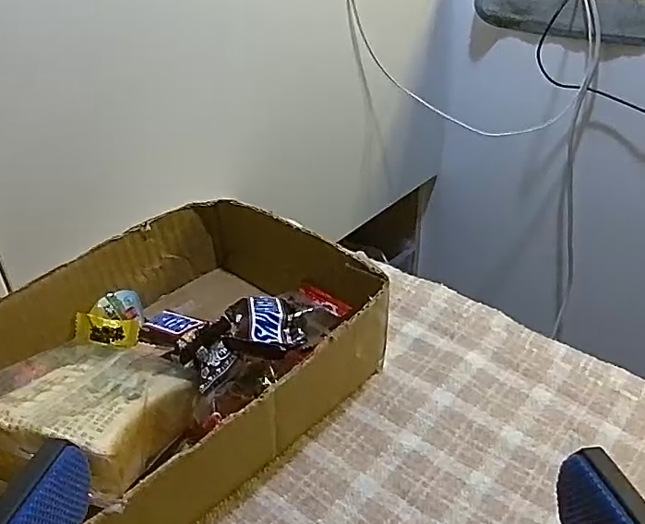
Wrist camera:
From where the picture was taken, the point at (249, 319) is about 11.2 inches away.
Along the camera's viewing axis, the point at (328, 63) is 22.7 inches out.
Looking at the point at (506, 328) and the point at (205, 162), what sits nearer the lens is the point at (506, 328).
Taking the point at (481, 445) as the reference, the point at (526, 350) is farther away by 2.4 inches.
The point at (350, 124) has a depth from the camera of 25.4 inches.
The vector from the point at (249, 319) to the point at (526, 350) has a length of 7.6 inches.
